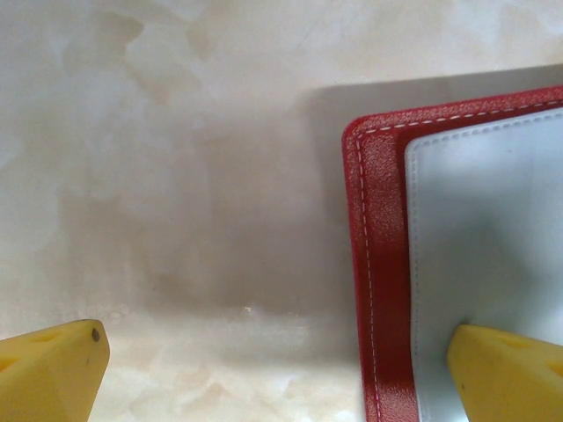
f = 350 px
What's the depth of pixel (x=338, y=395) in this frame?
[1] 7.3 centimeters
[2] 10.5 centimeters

[2]

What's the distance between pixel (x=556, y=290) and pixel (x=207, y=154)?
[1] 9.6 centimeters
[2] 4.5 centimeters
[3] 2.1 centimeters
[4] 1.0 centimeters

[1]

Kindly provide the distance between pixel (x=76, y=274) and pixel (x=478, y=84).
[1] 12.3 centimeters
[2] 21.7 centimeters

[1]

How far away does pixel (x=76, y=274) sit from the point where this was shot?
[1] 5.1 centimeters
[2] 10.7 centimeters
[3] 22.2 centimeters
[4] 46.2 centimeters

[2]

